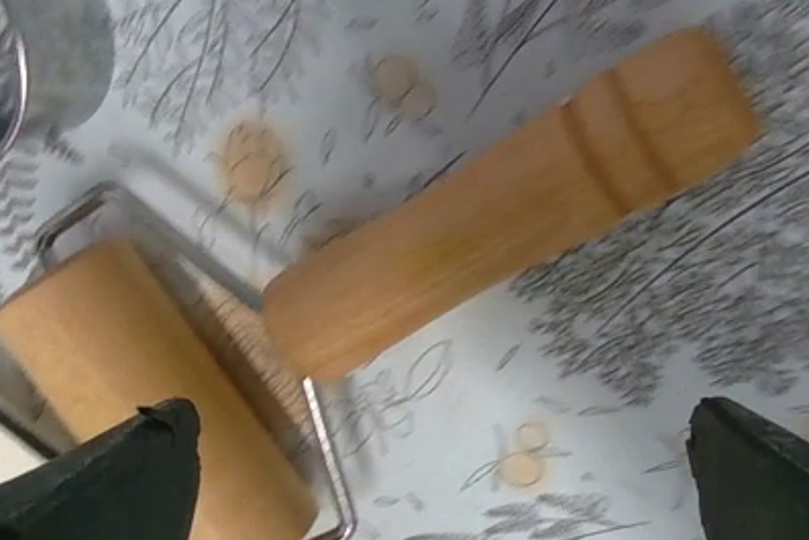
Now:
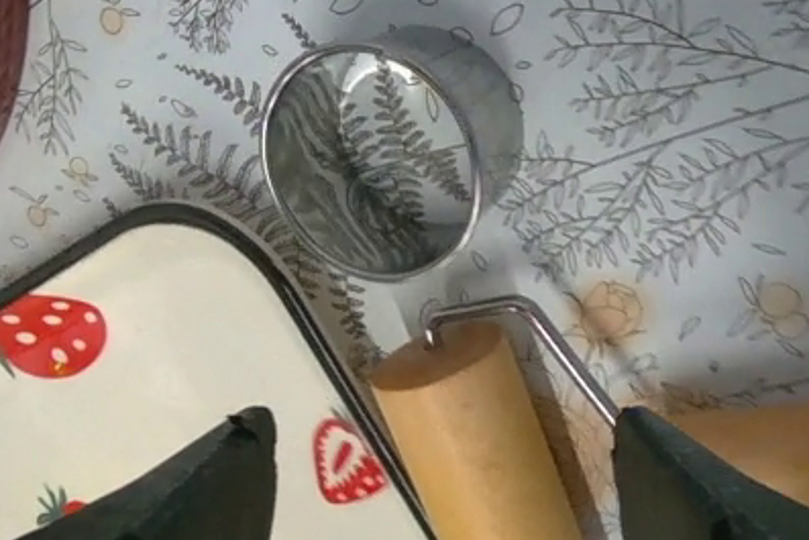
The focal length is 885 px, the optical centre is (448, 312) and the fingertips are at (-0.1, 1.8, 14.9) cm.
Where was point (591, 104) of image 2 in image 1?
out of view
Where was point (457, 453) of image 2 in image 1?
[103, 381]
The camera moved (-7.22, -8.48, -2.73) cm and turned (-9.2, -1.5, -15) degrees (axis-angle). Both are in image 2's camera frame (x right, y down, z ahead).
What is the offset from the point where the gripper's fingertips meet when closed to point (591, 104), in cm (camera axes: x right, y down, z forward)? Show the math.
In image 1: out of view, so can't triangulate
Depth by eye ≈ 22.0 cm
Right of the camera = (x - centre x) · depth / focal length = (591 - 448) · 22.0 / 885 = 3.6 cm
Down from the camera = (y - centre y) · depth / focal length = (104 - 312) · 22.0 / 885 = -5.2 cm
Offset = (right, down, depth) - fingertips = (3.6, -5.2, 22.0) - (-0.1, 1.8, 14.9) = (3.7, -7.0, 7.1) cm
If I closed now, would that point be between the fingertips? no
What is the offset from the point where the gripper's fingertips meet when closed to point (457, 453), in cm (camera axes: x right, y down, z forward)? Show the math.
In image 1: (103, 381)
Lens distortion: small
With the camera's turn undone = (103, 381) rotated by (9.2, 1.5, 15) degrees = (139, 152)
Disparity in x = 139 - 457 = -318 px
Pixels from centre = 139 - 448 = -309 px
Depth = (focal length · move right - pixels from centre · move ahead) / disparity = (885 · (-7.22) - (-309) · (-2.73)) / (-318) = (-6389.7 - 843.57) / (-318) = -7233.27 / (-318) = 22.7 cm
Right of the camera = (x - centre x) · depth / focal length = (457 - 448) · 22.7 / 885 = 0.2 cm
Down from the camera = (y - centre y) · depth / focal length = (453 - 312) · 22.7 / 885 = 3.6 cm
Offset = (right, down, depth) - fingertips = (0.2, 3.6, 22.7) - (-0.1, 1.8, 14.9) = (0.3, 1.8, 7.8) cm
If I closed now, would that point be between the fingertips? no
